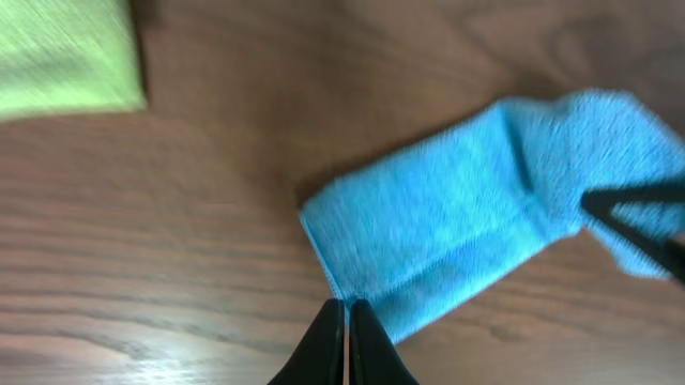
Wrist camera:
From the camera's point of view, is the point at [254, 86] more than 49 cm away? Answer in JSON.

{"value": false}

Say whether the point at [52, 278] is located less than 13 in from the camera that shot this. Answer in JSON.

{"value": true}

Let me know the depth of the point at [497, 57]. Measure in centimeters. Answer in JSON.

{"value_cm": 28.0}

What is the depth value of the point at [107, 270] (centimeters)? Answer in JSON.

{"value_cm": 19.5}

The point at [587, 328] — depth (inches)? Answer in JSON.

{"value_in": 11.3}

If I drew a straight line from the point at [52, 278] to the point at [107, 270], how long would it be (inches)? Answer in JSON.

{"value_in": 1.0}

